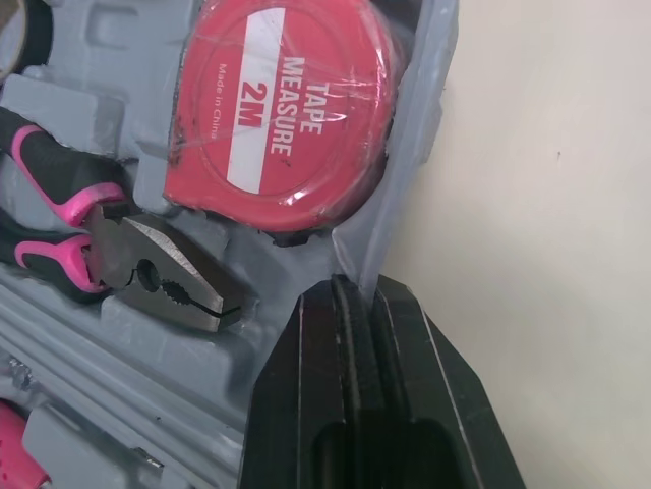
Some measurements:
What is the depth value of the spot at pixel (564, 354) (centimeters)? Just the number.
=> 9.3
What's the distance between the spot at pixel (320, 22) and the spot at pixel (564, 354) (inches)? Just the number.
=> 3.6
